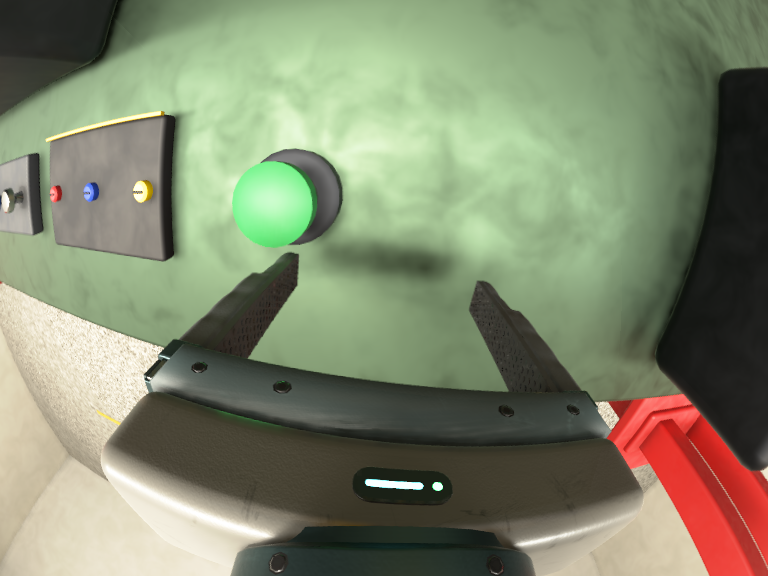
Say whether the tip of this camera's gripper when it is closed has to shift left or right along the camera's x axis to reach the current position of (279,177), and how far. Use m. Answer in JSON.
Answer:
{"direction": "left", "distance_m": 0.064}

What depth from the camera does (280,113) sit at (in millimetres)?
206

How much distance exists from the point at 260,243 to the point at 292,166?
0.177 feet

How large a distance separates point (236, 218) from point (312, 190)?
2.13 inches

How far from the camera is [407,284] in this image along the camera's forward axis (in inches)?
10.32

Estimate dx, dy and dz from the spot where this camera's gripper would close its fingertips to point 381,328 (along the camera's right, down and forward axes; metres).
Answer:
(-0.004, 0.041, 0.072)

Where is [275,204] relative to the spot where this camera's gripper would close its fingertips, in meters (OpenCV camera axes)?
(-0.068, -0.047, -0.038)

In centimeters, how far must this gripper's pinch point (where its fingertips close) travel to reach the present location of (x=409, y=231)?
5.9

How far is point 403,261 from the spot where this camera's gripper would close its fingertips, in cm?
5.2

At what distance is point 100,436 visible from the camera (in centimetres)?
193.0

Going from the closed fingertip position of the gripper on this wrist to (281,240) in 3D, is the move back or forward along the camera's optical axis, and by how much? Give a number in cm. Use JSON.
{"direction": "back", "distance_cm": 2.5}

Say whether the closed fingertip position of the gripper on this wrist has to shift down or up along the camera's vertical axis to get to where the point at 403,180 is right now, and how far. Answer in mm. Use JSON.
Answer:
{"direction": "up", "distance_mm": 81}

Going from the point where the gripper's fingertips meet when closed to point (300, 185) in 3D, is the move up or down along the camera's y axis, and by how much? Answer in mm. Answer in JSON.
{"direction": "up", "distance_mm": 58}

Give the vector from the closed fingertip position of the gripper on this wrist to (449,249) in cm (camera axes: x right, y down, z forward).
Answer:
(5.3, -2.9, 4.1)

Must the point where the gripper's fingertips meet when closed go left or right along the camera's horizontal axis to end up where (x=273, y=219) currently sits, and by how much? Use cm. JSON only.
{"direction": "left", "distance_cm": 7.0}

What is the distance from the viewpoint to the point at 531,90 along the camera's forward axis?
0.19 m

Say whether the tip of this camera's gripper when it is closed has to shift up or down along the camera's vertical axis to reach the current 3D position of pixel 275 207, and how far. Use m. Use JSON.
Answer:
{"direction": "up", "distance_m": 0.045}

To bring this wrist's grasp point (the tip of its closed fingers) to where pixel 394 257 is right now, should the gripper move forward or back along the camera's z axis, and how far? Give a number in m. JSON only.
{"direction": "forward", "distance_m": 0.045}

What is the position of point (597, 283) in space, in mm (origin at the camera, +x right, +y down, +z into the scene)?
(219, -5, 257)

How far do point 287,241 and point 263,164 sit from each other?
5.2 cm
